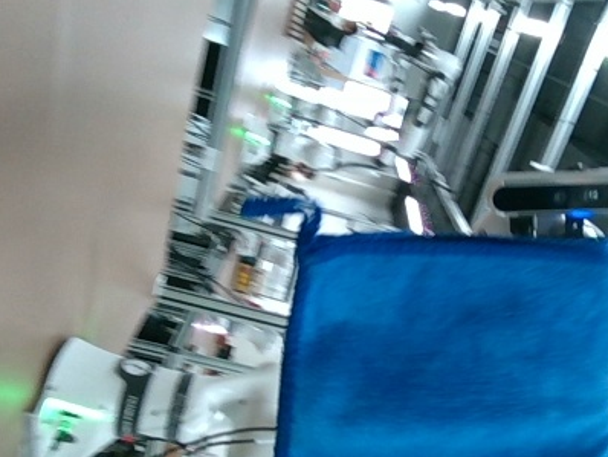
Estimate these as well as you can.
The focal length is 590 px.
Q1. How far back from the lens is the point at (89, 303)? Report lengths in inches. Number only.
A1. 42.6

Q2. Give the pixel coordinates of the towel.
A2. (445, 390)

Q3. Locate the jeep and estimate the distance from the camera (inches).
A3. Can't see any jeep.

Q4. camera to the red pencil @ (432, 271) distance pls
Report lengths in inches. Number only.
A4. Red pencil not found.

